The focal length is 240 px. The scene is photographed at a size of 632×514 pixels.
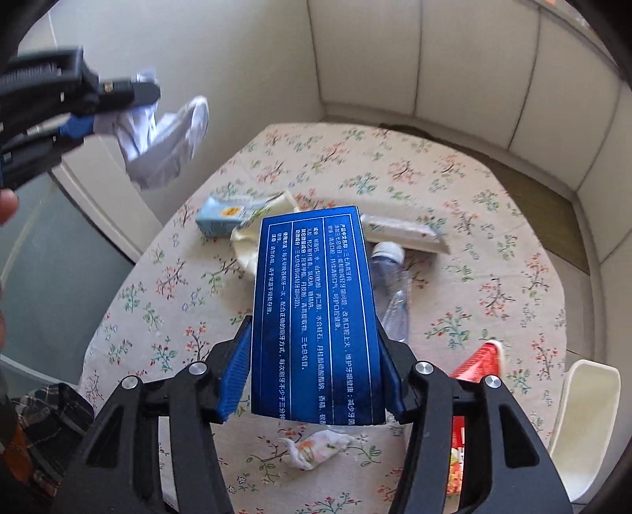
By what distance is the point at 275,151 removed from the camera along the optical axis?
1.304 ft

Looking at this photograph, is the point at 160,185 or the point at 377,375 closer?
the point at 377,375

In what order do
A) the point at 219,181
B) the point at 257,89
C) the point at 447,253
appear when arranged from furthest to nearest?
the point at 257,89
the point at 219,181
the point at 447,253

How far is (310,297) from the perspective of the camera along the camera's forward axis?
0.343 ft

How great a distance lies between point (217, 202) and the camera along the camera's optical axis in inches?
12.15

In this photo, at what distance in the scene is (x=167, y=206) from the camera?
466mm

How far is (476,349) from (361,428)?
13.9 centimetres

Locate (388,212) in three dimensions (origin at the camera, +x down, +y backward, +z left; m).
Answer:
(-0.061, -0.289, -0.096)

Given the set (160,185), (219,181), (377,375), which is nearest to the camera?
(377,375)

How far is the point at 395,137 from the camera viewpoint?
0.37 m

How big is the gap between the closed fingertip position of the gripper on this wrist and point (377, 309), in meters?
0.09

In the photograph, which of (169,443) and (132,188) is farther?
(132,188)

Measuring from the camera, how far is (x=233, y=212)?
0.29 metres

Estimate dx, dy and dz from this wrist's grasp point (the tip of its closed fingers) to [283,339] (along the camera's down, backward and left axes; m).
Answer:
(-0.005, 0.033, 0.012)

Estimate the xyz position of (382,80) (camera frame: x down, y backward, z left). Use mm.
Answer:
(-668, -690, -264)

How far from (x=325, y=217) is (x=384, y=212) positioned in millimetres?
184

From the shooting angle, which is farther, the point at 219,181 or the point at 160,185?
the point at 219,181

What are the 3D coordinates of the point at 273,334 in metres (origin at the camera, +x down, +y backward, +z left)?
(0.031, -0.099, 0.016)

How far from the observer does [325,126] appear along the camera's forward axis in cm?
41.0

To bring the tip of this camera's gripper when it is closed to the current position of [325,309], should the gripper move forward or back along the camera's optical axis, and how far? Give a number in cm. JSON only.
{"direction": "back", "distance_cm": 2.8}

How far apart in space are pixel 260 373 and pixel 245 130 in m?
0.68

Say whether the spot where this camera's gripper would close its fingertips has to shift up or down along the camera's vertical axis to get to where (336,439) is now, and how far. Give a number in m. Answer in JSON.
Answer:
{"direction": "down", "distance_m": 0.105}

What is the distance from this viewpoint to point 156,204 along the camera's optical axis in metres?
0.43

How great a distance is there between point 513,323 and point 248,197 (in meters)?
0.37

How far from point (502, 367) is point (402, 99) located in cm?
92.5

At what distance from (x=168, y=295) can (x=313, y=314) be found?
25.2cm

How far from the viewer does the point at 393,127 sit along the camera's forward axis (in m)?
0.85
